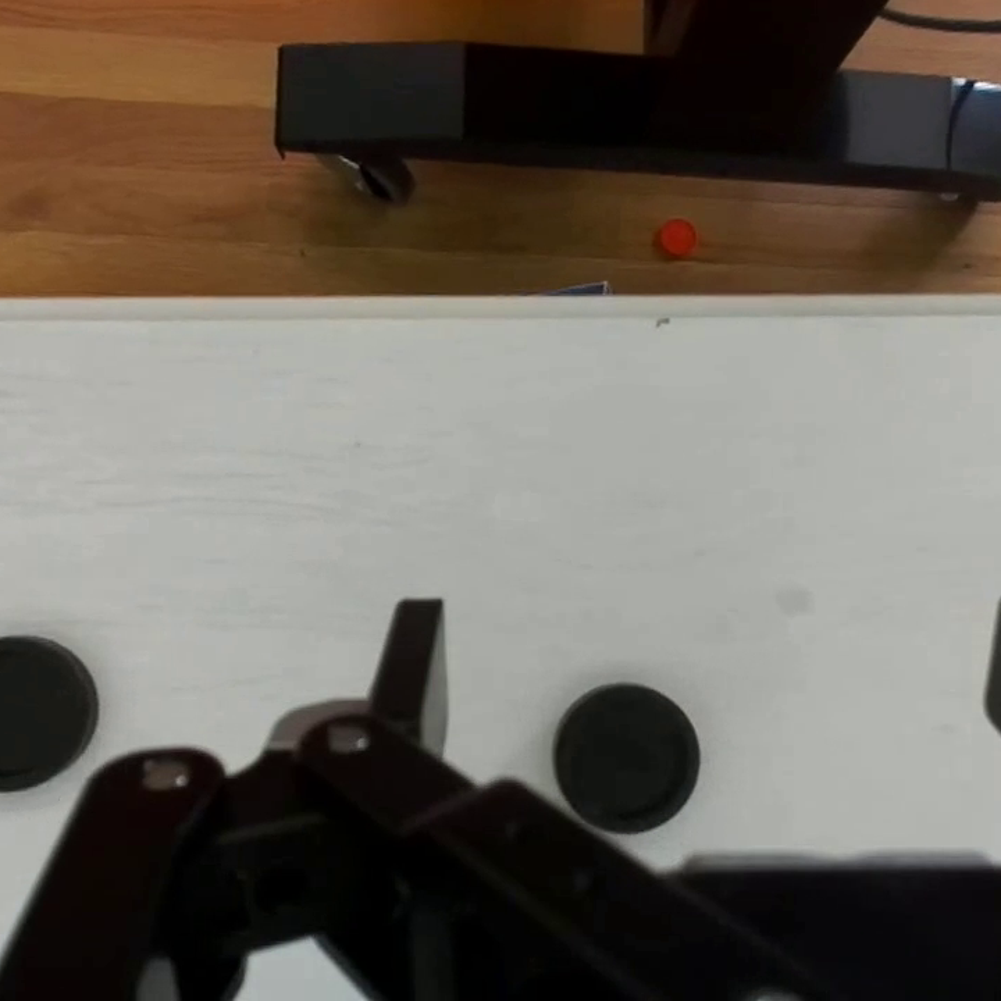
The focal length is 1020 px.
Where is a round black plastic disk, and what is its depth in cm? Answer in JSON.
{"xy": [10, 700], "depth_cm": 20.8}
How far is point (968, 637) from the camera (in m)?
0.231
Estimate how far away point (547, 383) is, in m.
0.227
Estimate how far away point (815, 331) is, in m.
0.233
